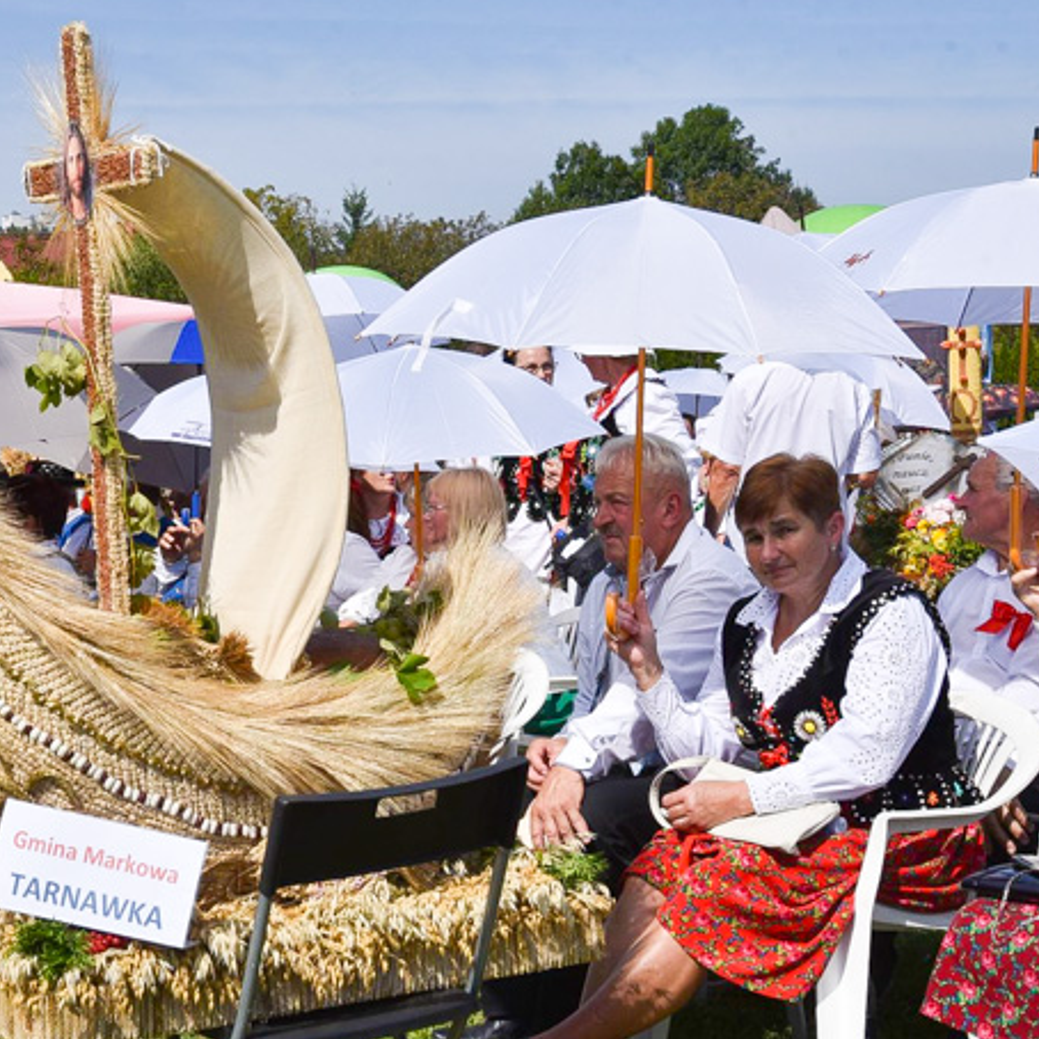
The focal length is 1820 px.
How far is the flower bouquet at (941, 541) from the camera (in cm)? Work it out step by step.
Edge pixels: (898, 572), (961, 513)
Physical size ~ 24.8 cm
Size in the image = sqrt((961 - 898)**2 + (572 - 513)**2) = 86 px
Distance from the camera = focal length * physical size / size in the image = 1820 * 24.8 / 86 = 524.8 cm
